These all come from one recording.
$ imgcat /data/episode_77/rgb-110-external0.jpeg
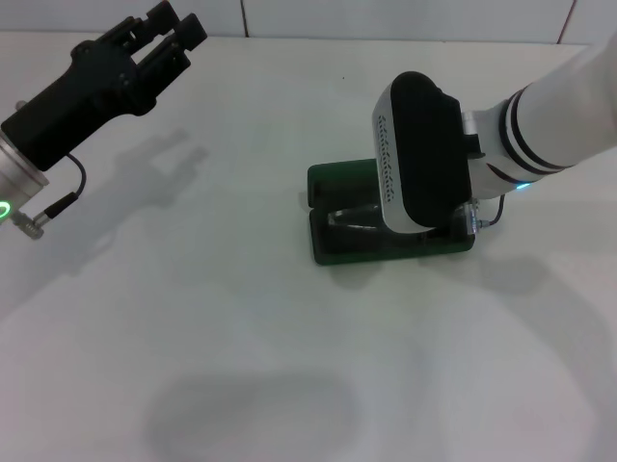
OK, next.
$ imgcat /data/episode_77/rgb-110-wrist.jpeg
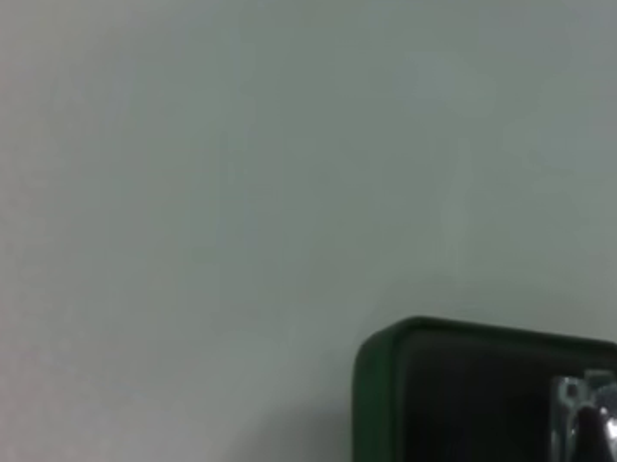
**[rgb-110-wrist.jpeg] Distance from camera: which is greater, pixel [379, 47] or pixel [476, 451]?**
pixel [379, 47]

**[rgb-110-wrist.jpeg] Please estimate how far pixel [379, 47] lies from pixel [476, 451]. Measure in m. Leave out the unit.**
0.096

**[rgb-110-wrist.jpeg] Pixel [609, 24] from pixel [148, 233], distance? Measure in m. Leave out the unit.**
0.139

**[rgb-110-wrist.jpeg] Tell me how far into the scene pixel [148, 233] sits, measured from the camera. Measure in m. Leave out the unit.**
0.210

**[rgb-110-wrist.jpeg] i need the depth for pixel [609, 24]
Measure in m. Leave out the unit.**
0.273

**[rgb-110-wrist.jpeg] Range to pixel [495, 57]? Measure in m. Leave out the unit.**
0.256

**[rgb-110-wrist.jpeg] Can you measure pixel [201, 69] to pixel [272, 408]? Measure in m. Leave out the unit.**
0.073

